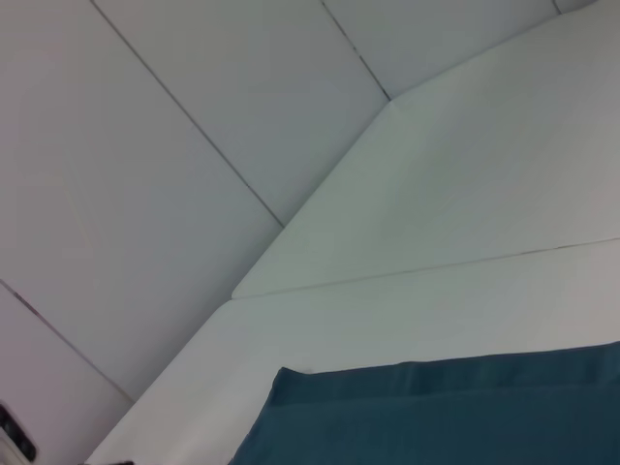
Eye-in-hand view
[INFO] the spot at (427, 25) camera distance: 43 inches
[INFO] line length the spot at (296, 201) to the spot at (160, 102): 12 inches
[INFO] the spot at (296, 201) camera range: 44 inches
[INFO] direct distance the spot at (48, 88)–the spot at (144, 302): 14 inches
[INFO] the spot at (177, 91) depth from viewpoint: 40 inches
